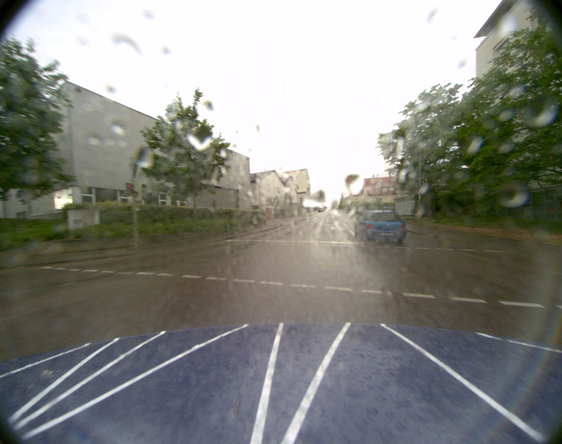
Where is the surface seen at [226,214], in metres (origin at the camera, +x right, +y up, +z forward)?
(-4.76, 0.83, 16.81)

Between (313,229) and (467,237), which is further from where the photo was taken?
(313,229)

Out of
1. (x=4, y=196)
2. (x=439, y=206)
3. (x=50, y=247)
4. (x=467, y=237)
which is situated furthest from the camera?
(x=439, y=206)

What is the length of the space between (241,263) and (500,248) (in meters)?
9.73

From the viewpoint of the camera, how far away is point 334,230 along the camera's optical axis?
1491 cm

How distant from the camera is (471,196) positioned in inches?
723

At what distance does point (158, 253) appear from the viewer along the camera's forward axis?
347 inches

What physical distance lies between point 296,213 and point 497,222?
2971 cm

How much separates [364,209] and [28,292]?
37817mm

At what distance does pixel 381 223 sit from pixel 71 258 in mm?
13128

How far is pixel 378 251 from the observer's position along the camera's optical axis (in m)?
7.74

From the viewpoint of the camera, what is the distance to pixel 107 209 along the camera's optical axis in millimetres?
11200

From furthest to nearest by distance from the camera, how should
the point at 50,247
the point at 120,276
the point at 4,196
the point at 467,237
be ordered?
the point at 4,196, the point at 467,237, the point at 50,247, the point at 120,276

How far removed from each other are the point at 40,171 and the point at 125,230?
191 inches

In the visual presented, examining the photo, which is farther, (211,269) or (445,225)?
(445,225)

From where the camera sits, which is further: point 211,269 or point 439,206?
point 439,206

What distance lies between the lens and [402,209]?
23.6m

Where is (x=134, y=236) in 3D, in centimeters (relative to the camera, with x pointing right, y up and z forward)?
(-652, -55, 872)

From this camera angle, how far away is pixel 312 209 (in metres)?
77.2

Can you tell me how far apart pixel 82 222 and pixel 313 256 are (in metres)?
12.1

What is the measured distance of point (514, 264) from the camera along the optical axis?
18.6ft

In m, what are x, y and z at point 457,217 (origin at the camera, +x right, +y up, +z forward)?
(14.42, 0.58, 16.21)

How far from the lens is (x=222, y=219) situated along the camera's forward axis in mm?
15959
